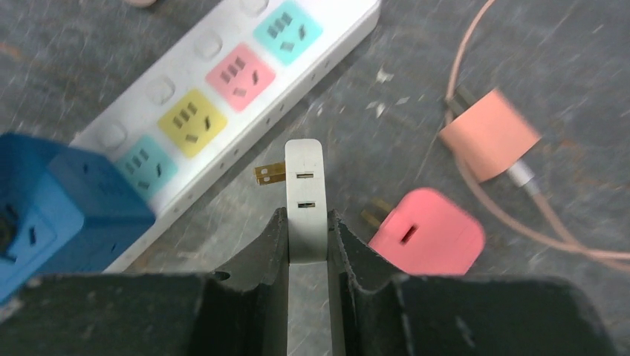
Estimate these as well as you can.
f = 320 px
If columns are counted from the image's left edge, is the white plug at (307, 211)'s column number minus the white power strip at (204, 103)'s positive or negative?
positive
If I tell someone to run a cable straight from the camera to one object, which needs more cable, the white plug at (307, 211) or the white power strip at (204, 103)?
the white power strip
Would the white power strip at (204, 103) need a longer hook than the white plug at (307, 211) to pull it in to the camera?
yes
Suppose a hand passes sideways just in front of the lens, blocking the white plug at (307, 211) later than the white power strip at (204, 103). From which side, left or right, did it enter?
left
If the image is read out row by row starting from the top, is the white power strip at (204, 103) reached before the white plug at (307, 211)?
yes
